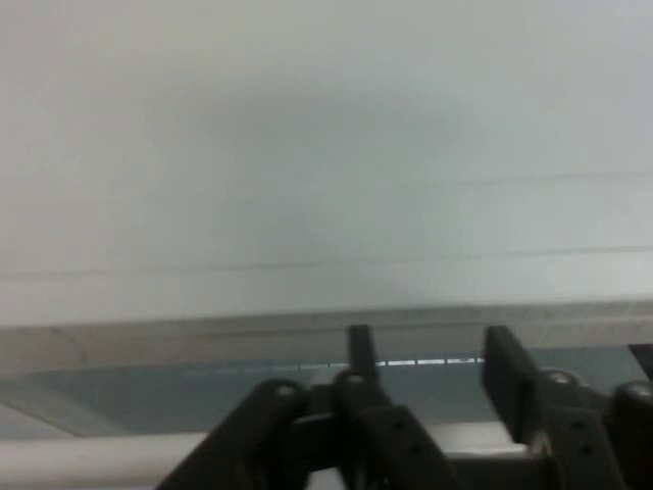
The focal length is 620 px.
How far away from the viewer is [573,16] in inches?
10.77

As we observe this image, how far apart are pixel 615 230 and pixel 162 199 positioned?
6.91 inches

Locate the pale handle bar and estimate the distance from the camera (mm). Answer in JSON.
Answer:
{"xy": [92, 453], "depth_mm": 221}

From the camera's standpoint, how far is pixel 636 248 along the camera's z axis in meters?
0.232

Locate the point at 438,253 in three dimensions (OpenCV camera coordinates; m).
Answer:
(0.042, 0.004, 0.234)

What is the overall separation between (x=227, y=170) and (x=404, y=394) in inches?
12.56

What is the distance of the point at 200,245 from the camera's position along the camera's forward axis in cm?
23.9

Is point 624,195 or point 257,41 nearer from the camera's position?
point 624,195

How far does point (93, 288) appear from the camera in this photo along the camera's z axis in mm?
233

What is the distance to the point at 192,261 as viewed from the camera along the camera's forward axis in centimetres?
23.6

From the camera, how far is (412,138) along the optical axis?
254 mm

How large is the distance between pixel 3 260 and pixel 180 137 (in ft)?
0.273

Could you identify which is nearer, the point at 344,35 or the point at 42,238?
the point at 42,238

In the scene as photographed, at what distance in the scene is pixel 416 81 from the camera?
26.5 cm

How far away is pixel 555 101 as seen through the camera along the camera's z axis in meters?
0.258

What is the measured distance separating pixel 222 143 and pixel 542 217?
0.131 meters

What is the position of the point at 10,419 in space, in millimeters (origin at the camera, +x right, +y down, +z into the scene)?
(-184, 102, 362)
